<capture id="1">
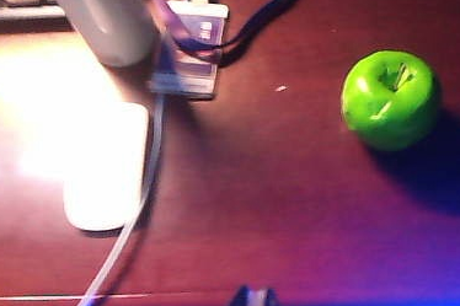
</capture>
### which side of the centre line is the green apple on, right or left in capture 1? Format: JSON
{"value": "right"}

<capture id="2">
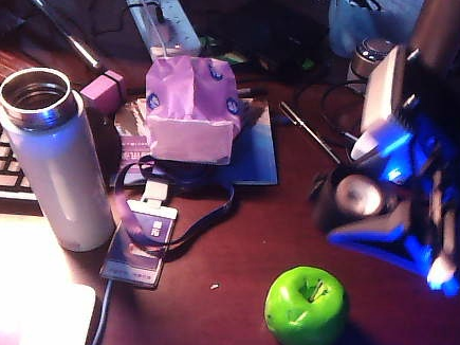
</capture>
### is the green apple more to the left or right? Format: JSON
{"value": "right"}

